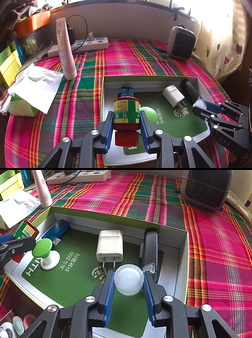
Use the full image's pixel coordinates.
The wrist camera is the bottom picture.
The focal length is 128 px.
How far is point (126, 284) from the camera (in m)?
0.11
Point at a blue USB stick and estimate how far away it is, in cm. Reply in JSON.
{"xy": [56, 231], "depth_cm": 18.5}
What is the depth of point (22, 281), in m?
0.14
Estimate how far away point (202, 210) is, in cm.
26.4
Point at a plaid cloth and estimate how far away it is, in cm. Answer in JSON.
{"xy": [221, 248], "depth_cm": 18.0}
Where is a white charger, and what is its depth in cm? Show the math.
Position in the image: (110, 245)
Edges: (109, 230), (109, 262)
Apparent span = 262 - 230 = 32 px
True span ≈ 4.3 cm
Depth = focal length * true span / apparent span = 128 * 4.3 / 32 = 17.2 cm
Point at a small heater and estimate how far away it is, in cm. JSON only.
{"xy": [207, 180], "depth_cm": 21.7}
